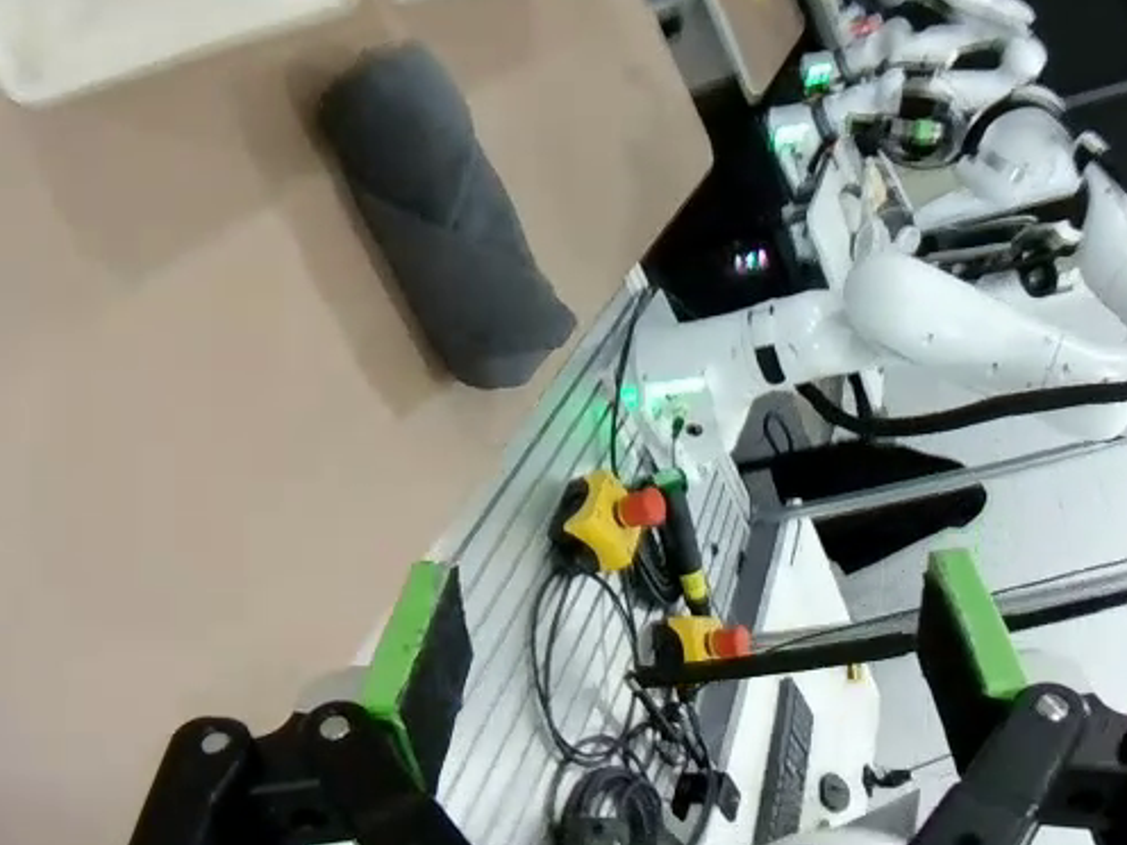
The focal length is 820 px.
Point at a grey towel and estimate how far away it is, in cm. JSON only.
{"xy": [435, 203], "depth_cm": 43.7}
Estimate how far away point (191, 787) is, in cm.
7.6
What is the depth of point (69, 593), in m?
0.249
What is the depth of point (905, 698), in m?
2.071
